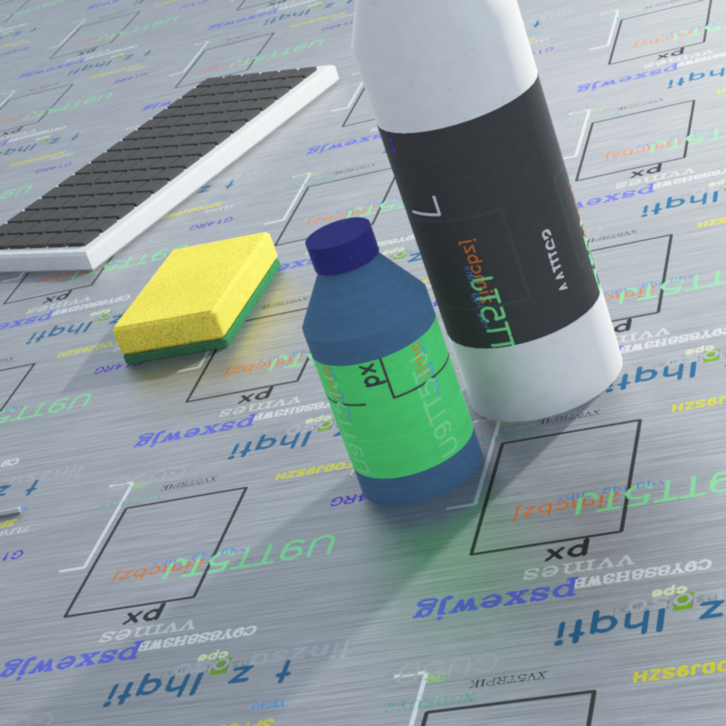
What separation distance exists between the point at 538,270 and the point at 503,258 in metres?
0.02

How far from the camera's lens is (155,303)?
3.703 ft

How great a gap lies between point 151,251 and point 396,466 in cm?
45.7

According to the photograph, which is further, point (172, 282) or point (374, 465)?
point (172, 282)

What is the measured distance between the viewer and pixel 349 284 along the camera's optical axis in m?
0.84

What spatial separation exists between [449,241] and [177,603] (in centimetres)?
20.2

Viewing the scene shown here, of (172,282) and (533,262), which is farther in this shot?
(172,282)

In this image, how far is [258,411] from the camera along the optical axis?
39.95 inches

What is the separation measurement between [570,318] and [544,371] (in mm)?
27

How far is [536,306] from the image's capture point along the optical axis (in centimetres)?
88.6

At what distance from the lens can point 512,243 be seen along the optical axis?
0.87m

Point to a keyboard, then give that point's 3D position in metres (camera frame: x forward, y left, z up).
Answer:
(154,169), at (1.379, 0.148, 0.137)

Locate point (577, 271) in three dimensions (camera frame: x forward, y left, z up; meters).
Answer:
(0.893, -0.098, 0.042)

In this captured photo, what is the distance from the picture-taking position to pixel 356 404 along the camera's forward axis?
2.817ft

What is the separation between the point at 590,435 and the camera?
34.70 inches

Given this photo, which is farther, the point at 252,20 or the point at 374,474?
the point at 252,20

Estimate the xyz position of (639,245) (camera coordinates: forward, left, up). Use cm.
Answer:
(104.6, -14.8, 6.3)

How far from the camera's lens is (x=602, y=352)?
2.992ft
